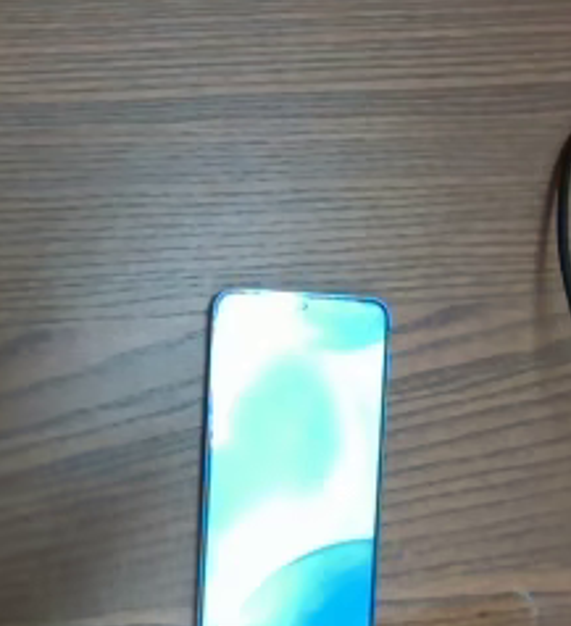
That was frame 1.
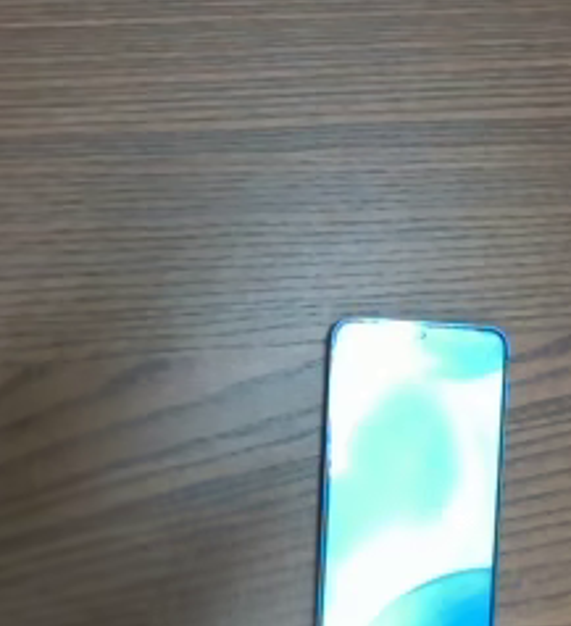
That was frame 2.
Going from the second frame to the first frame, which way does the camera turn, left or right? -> right
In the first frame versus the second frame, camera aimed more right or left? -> right
